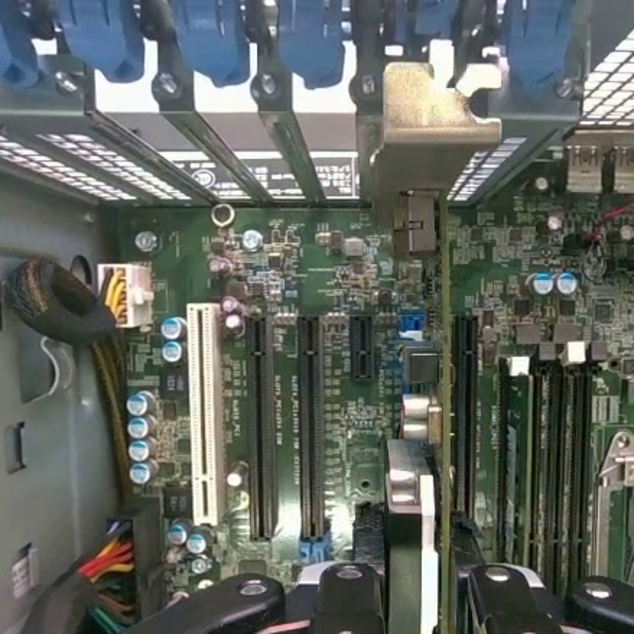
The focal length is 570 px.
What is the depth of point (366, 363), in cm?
22.3
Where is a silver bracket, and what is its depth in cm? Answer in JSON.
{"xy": [423, 123], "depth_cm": 11.6}
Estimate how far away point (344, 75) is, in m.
0.115
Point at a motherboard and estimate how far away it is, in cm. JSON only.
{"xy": [341, 288], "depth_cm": 22.8}
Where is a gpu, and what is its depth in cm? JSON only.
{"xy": [412, 506], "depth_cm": 12.8}
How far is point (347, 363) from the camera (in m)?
0.230
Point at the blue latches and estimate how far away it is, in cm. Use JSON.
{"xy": [211, 36], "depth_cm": 10.3}
